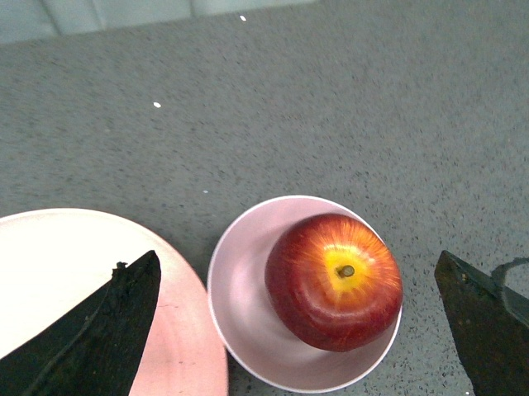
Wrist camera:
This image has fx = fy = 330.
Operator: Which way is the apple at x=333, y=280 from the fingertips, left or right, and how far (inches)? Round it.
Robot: 1in right
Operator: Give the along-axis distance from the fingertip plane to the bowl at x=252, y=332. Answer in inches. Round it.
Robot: 3in
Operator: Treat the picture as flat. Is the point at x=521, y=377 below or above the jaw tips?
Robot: Below
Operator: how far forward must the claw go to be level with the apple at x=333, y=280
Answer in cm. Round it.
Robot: 5cm
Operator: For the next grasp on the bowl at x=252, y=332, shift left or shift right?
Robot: Left
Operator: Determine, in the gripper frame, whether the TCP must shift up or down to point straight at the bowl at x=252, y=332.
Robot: Down
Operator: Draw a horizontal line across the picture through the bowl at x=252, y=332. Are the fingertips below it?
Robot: No
